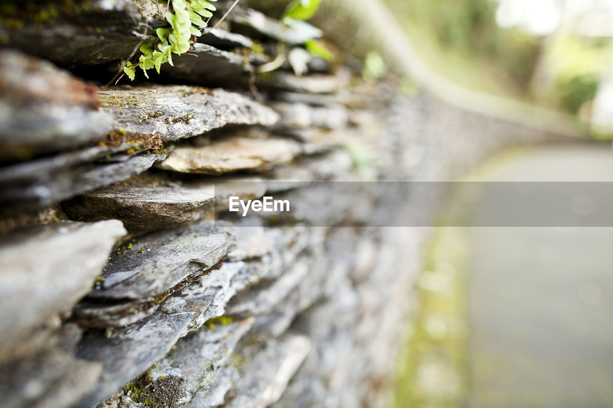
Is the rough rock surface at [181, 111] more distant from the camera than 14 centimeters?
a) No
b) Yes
b
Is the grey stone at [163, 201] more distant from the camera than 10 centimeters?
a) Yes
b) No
a
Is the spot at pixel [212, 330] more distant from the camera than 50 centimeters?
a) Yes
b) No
b
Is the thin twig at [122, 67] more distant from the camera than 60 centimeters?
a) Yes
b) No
b
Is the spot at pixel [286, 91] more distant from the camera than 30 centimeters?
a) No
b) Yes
b
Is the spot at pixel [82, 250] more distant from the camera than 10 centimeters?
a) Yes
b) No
a
